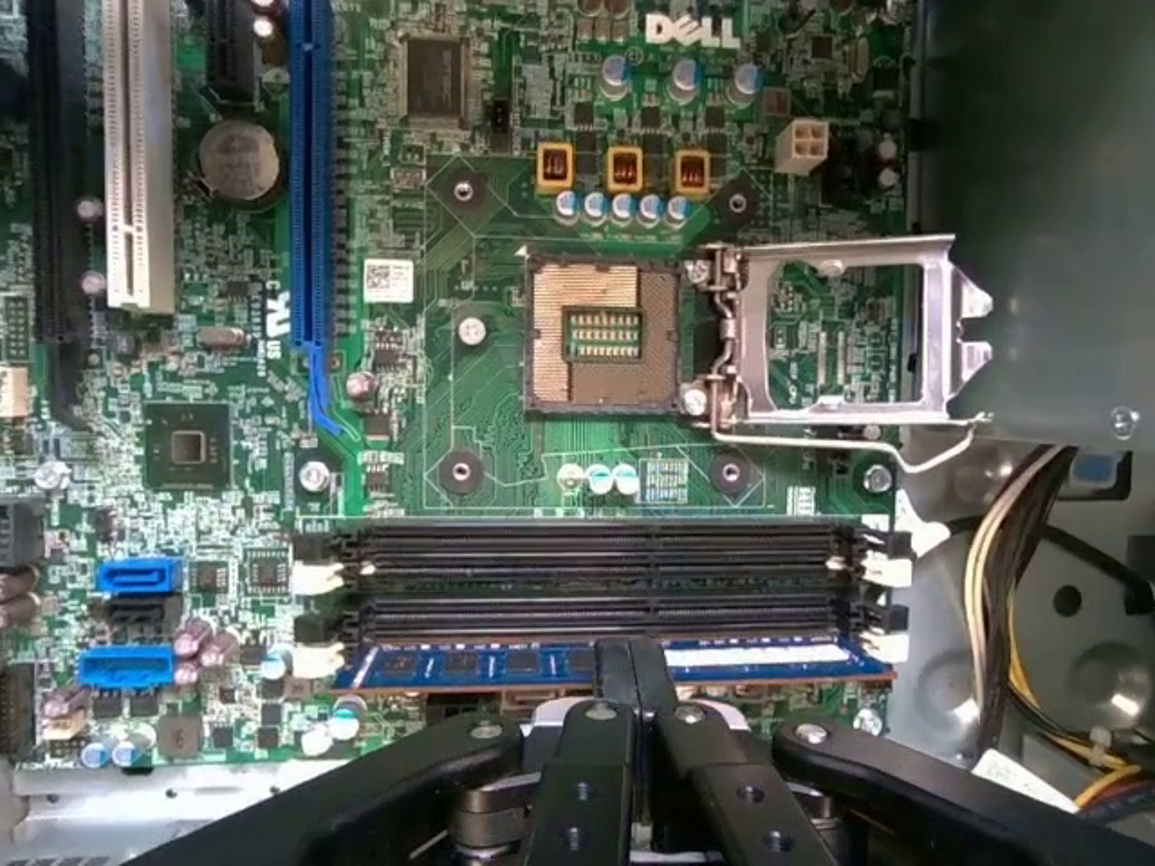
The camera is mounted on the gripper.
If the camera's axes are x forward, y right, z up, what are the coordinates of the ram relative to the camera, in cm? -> (17.6, 4.4, -5.5)
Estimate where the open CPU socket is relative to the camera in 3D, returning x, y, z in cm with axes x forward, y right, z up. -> (19.5, 0.6, 2.9)
